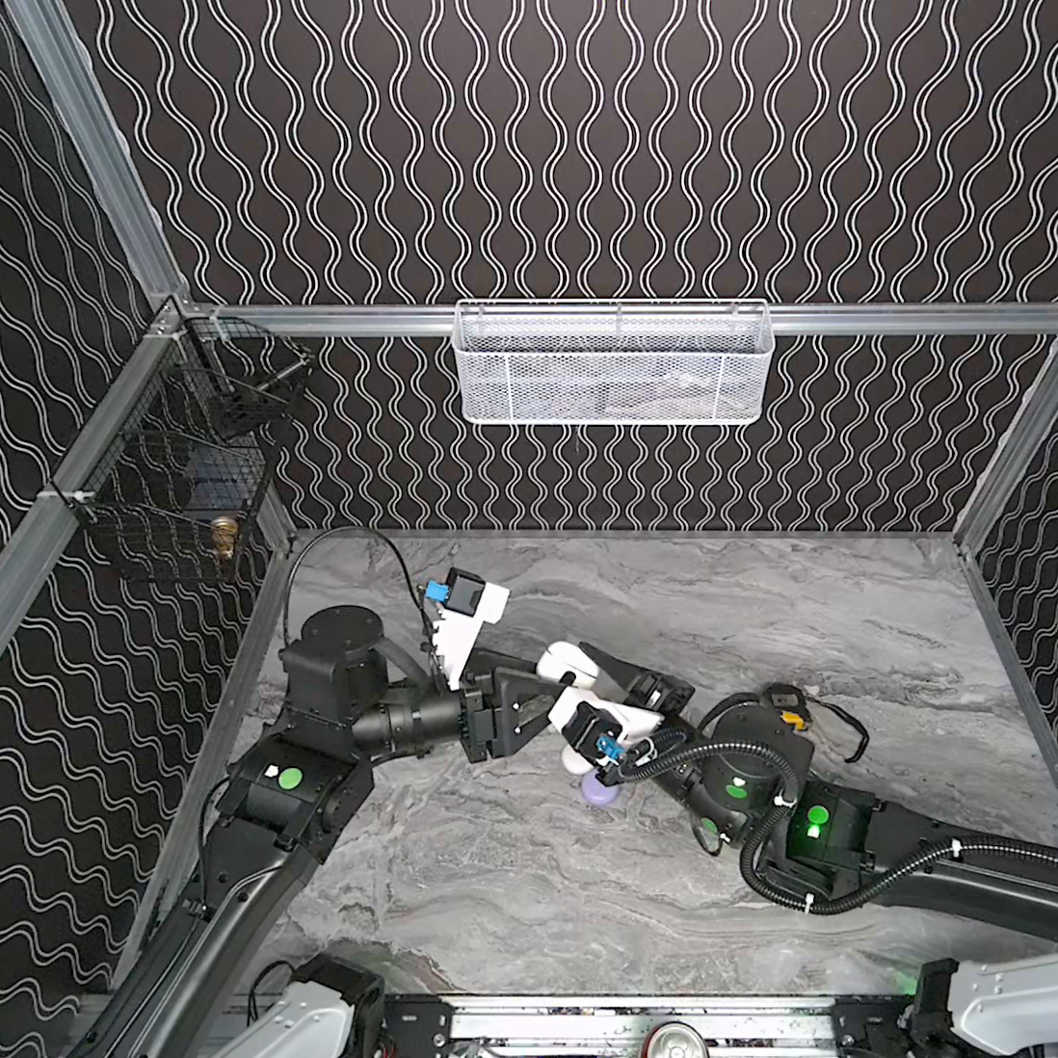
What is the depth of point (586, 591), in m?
1.16
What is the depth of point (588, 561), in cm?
119.3
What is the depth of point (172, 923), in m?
0.44
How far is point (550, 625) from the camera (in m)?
1.12
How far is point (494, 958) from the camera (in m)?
0.82
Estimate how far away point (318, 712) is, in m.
0.51
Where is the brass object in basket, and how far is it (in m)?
(222, 529), 0.825 m
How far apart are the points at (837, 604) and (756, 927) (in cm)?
53.1
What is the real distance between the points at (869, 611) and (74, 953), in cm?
112.5
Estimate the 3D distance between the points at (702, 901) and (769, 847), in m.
0.37
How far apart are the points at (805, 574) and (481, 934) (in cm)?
73.2
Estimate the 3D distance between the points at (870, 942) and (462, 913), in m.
0.47
